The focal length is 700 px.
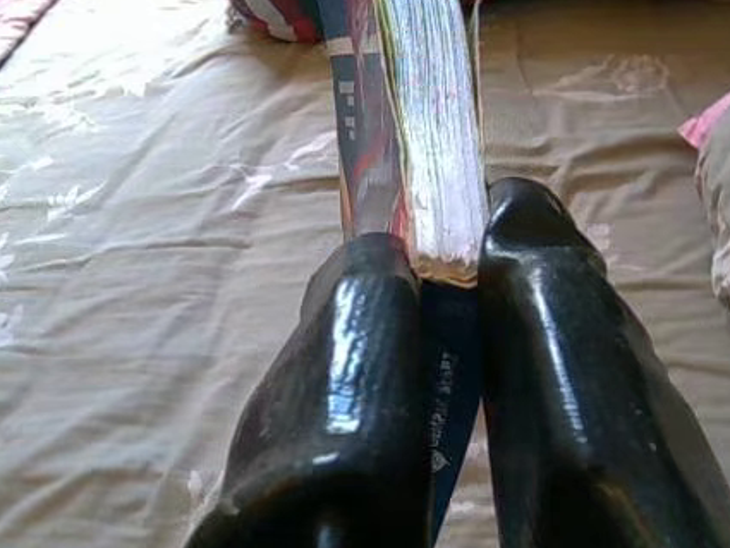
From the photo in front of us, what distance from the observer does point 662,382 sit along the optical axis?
0.222 feet

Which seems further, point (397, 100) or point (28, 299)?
point (28, 299)

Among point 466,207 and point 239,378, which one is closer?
point 466,207

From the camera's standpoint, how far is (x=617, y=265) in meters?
0.535

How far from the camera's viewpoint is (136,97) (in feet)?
2.779

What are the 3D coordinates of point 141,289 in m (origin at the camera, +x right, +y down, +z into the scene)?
(-0.193, 0.014, 0.608)

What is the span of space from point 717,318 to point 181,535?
39.6 centimetres

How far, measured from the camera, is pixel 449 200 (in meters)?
0.089

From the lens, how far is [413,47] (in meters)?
0.109

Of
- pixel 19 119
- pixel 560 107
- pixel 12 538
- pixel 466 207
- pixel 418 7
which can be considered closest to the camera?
pixel 466 207

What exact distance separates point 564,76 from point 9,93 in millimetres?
677

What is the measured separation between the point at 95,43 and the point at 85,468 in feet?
2.219

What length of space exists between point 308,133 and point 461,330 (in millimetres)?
674

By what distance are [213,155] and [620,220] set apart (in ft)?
1.374

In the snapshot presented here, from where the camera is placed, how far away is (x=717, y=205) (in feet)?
1.666

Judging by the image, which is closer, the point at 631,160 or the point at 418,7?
the point at 418,7

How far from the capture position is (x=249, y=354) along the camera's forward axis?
0.533 metres

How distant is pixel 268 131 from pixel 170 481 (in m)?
0.411

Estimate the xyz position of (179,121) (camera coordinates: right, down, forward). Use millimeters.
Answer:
(-208, -171, 795)

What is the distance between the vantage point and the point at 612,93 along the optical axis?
27.10 inches

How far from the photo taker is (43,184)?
0.750m

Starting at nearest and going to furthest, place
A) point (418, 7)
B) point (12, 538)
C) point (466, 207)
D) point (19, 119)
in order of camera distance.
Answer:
1. point (466, 207)
2. point (418, 7)
3. point (12, 538)
4. point (19, 119)

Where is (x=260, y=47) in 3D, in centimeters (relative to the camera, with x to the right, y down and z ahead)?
(-13.0, -28.2, 87.4)
